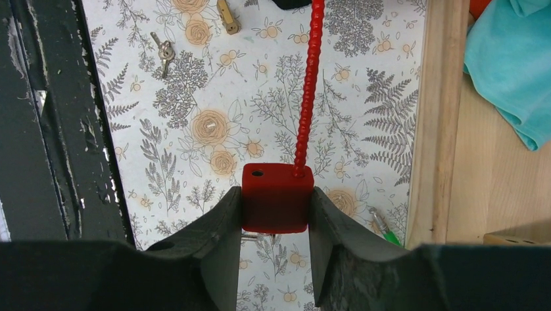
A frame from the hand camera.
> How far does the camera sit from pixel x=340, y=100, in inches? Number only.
12.8
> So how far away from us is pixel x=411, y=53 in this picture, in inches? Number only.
12.9
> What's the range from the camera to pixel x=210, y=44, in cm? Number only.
31.5
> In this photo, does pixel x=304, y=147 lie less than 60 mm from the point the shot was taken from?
no
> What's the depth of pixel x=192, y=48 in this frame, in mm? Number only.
314
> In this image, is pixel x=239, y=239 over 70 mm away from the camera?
yes
